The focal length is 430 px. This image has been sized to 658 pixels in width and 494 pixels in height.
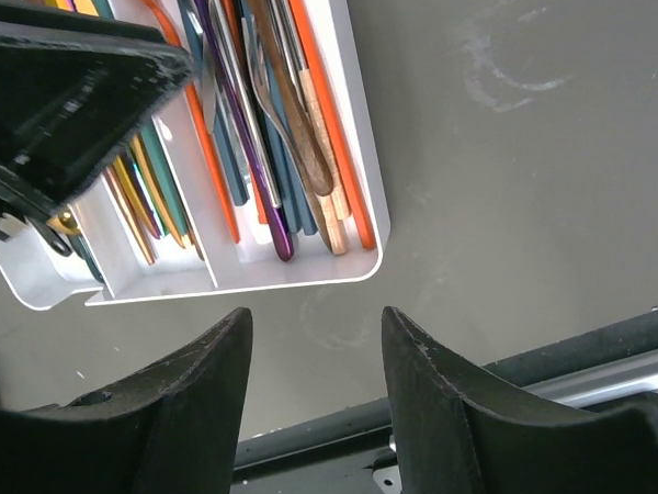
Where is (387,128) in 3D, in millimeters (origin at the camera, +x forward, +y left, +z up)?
(225, -30, 61)

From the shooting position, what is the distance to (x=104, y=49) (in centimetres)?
15.8

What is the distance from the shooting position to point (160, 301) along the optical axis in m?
0.32

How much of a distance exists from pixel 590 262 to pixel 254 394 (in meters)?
0.25

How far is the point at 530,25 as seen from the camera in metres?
0.19

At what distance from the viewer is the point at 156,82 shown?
17.6 cm

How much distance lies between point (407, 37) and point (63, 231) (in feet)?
0.81

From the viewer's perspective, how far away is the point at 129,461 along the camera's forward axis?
0.05m

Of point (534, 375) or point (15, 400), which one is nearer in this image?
point (534, 375)

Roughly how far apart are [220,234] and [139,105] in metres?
0.10

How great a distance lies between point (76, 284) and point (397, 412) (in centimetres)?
29.2

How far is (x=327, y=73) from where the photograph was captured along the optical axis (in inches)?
8.56

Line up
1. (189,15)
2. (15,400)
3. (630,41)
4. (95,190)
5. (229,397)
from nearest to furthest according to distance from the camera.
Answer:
1. (229,397)
2. (630,41)
3. (189,15)
4. (95,190)
5. (15,400)

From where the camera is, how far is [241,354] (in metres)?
0.13

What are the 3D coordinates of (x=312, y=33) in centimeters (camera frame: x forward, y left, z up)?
(21.1, 0.8, 10.4)

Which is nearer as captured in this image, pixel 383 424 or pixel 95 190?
pixel 95 190

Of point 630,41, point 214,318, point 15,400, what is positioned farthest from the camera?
point 15,400

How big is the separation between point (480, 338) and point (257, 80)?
196mm

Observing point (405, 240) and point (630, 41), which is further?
point (405, 240)

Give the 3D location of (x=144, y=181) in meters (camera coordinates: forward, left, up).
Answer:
(0.265, 0.114, 0.040)

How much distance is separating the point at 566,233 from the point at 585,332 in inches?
2.48

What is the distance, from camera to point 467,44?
20.0cm

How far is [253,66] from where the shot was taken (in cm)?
21.8
